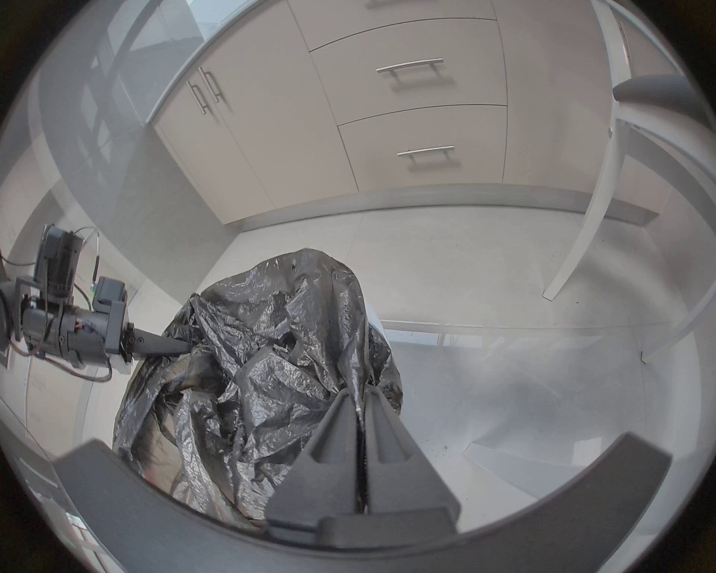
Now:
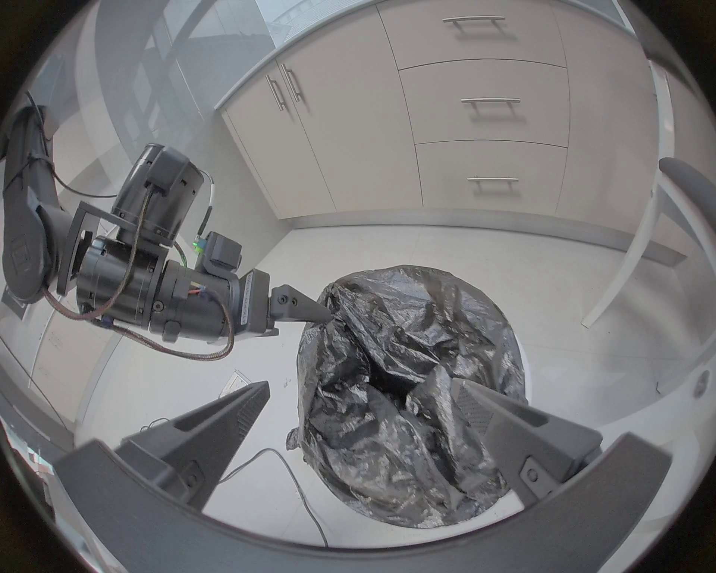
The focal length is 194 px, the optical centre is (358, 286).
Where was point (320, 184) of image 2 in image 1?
[254, 183]
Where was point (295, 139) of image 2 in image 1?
[223, 141]
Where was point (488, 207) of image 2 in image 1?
[427, 182]
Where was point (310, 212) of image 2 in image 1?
[251, 213]
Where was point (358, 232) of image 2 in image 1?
[301, 227]
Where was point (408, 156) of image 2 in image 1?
[333, 140]
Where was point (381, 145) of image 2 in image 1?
[304, 133]
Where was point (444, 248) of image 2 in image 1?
[385, 232]
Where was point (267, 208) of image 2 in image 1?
[210, 215]
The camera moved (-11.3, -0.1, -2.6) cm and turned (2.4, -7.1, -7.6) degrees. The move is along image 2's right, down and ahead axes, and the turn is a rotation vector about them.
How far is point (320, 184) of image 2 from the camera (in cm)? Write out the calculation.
Match in image 1: (254, 183)
Lens distortion: too large to triangulate
Estimated depth ~ 74.2 cm
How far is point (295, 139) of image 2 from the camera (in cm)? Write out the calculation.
Match in image 1: (223, 141)
Lens distortion: too large to triangulate
Estimated depth ~ 61.2 cm
